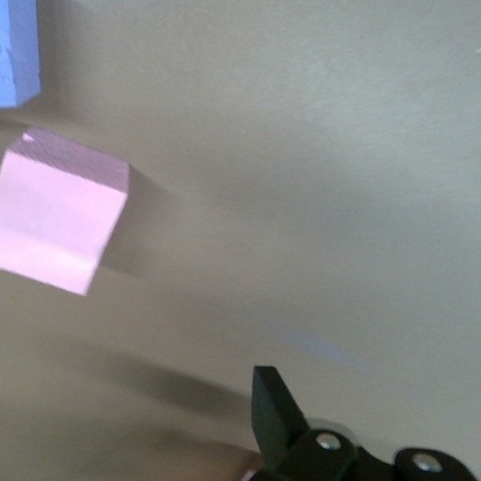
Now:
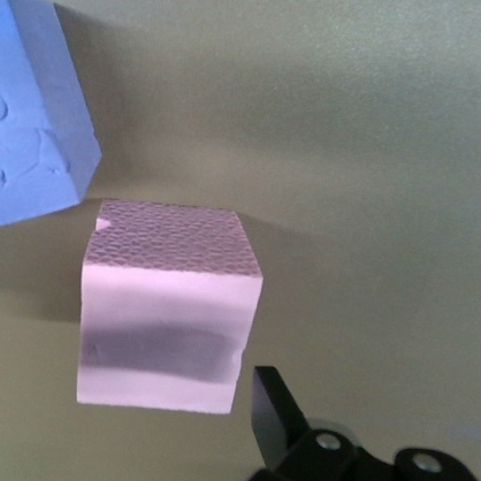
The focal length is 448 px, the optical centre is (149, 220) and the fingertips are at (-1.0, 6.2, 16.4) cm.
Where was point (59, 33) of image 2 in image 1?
out of view
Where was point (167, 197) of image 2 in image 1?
[80, 138]
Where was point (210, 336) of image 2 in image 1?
[81, 226]
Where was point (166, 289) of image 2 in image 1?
[59, 184]
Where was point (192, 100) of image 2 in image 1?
[116, 71]
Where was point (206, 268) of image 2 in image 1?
[91, 179]
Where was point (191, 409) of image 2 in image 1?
[56, 284]
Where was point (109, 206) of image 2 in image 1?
[36, 131]
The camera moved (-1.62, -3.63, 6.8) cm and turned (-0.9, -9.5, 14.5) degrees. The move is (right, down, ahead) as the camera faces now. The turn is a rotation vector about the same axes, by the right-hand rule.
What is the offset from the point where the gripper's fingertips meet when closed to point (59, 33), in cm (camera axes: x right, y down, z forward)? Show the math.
Match in image 1: out of view, so can't triangulate
Estimated depth ≈ 16.5 cm
Right of the camera = (x − centre x) × depth / focal length = (59 − 149) × 16.5 / 448 = -3.3 cm
Down from the camera = (y − centre y) × depth / focal length = (33 − 220) × 16.5 / 448 = -6.9 cm
From the fingertips = (right, down, depth) − fingertips = (-3.3, -6.9, 16.5) − (-1.0, 6.2, 16.4) = (-2.3, -13.1, 0.1) cm
Is that point where the fingertips would close? no
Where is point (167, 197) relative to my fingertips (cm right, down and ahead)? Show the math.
Match in image 1: (80, 138)
Lens distortion: small
Corrected for the turn = (80, 138) rotated by (0.9, 9.5, -14.5) degrees = (135, 142)
Parallax in y = 142 − 197 = -55 px
Pixels from centre = 142 − 220 = -78 px
Depth = (focal length × move down − pixels from centre × move ahead) / parallax = (448 × (-3.63) − (-78) × 6.8) / (-55) = (-1626.24 − (-530.4)) / (-55) = -1095.84 / (-55) = 19.9 cm
Right of the camera = (x − centre x) × depth / focal length = (167 − 149) × 19.9 / 448 = 0.8 cm
Down from the camera = (y − centre y) × depth / focal length = (197 − 220) × 19.9 / 448 = -1.0 cm
From the fingertips = (right, down, depth) − fingertips = (0.8, -1.0, 19.9) − (-1.0, 6.2, 16.4) = (1.8, -7.2, 3.5) cm
Is that point where the fingertips would close? no
